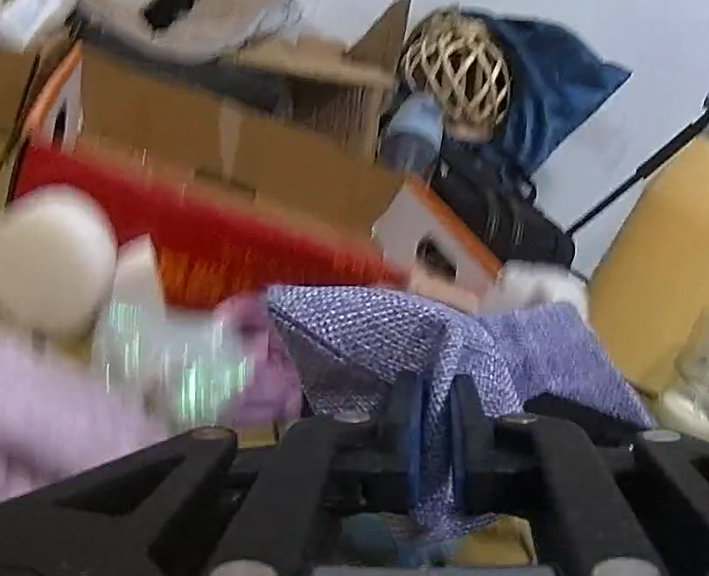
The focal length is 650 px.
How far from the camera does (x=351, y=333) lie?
15.3cm

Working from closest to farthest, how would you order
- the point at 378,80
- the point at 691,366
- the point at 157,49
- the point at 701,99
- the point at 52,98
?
the point at 52,98, the point at 691,366, the point at 157,49, the point at 378,80, the point at 701,99

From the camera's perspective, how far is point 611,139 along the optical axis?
133.7 cm

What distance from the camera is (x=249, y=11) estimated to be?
69.8 centimetres

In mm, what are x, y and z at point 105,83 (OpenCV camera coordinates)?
(-210, -163, 495)

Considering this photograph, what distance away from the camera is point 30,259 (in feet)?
0.868

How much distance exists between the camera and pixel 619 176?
139.3 cm

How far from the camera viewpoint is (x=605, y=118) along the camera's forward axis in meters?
1.302

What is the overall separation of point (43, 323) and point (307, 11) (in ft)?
2.907

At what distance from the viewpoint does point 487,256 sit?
0.502 m

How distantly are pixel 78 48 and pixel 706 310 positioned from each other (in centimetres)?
60.6

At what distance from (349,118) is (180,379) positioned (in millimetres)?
553

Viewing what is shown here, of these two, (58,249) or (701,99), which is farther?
(701,99)

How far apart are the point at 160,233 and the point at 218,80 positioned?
0.905ft

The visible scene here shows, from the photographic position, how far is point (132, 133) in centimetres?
52.4

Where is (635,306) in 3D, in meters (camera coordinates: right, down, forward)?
(0.268, 0.021, 0.587)

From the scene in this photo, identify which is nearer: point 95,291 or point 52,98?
point 95,291

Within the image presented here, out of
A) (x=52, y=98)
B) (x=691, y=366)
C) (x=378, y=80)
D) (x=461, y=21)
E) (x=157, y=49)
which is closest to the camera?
(x=52, y=98)

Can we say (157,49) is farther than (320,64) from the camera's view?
No

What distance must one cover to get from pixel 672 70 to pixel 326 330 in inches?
56.49

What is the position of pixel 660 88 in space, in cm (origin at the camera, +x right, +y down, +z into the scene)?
(68.4, -44.4, 130.6)

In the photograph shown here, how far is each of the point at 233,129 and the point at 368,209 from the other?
6.00 inches

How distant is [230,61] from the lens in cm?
61.3
